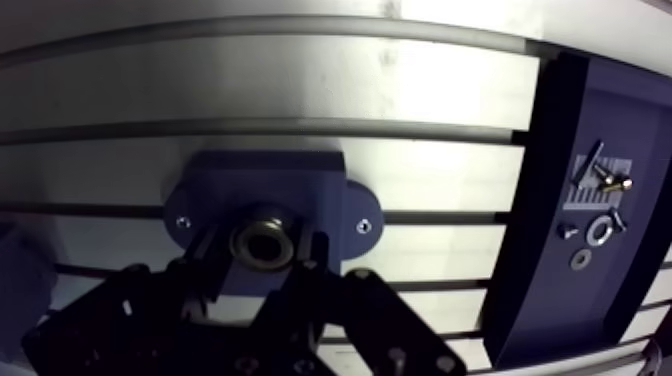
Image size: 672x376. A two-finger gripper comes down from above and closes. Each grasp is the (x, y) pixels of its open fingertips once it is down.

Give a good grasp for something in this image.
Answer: [[585, 239], [643, 202]]

